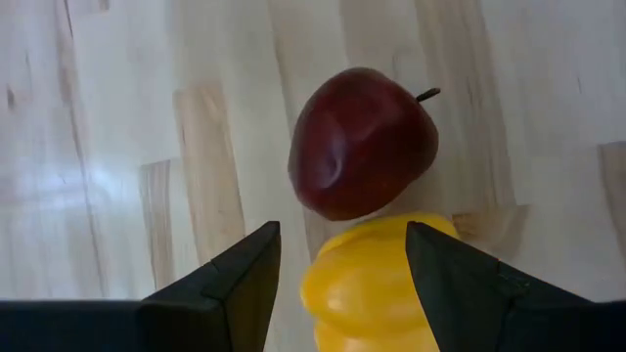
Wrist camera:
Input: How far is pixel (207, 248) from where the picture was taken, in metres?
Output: around 0.231 metres
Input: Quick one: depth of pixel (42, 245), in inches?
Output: around 11.0 inches
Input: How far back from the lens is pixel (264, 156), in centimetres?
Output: around 21.5 centimetres
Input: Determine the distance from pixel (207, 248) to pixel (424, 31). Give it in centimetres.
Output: around 20.3 centimetres
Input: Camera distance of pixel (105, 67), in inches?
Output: around 9.9 inches
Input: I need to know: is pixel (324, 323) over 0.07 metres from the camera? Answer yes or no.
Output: yes
